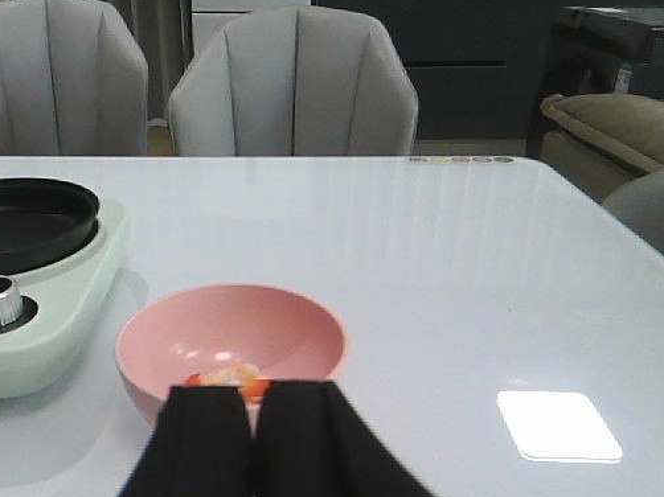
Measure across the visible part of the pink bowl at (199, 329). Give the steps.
Real size: about 13.2 cm
Opposite edges: (119, 368), (334, 316)
Size in pixels = sqrt((334 - 119)^2 + (368 - 316)^2) = 221 px
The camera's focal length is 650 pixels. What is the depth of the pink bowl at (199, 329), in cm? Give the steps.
Depth = focal length * real size / size in pixels = 650 * 13.2 / 221 = 38.8 cm
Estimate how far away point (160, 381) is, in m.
0.386
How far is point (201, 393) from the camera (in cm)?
10.5
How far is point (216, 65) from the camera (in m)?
1.300
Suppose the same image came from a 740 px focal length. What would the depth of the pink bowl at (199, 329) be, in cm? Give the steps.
Depth = focal length * real size / size in pixels = 740 * 13.2 / 221 = 44.2 cm
